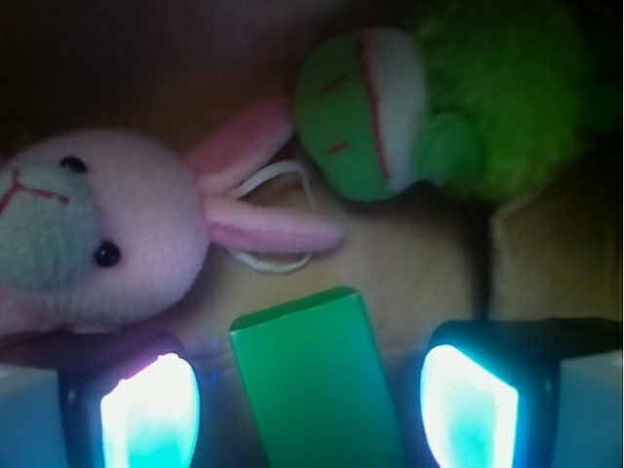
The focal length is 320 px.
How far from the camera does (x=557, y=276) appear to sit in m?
0.088

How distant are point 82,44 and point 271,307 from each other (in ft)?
0.274

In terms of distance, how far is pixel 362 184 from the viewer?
2.81 inches

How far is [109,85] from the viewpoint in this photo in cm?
8.1

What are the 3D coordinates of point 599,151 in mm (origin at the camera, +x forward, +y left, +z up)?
(95, -99, 28)

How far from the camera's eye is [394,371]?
8.3 centimetres

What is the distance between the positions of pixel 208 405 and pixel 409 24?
0.322 ft

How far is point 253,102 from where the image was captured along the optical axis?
8.6 centimetres

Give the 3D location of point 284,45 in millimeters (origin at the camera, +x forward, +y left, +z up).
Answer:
(79, 3, 48)

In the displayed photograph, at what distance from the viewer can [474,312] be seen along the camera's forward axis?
87 mm

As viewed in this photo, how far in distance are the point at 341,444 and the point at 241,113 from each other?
0.085 metres

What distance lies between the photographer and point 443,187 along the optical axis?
0.067 meters

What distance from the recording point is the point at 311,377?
7.2 centimetres

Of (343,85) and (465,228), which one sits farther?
(465,228)

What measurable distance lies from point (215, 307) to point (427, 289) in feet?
0.188

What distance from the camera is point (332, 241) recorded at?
0.083 m

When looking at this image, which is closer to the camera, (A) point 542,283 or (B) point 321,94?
(B) point 321,94

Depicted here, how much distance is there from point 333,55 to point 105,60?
0.059m

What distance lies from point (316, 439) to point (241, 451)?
23 mm

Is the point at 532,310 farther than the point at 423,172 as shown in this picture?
Yes

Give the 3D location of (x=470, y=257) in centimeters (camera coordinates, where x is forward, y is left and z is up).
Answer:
(9.0, -5.0, -0.6)
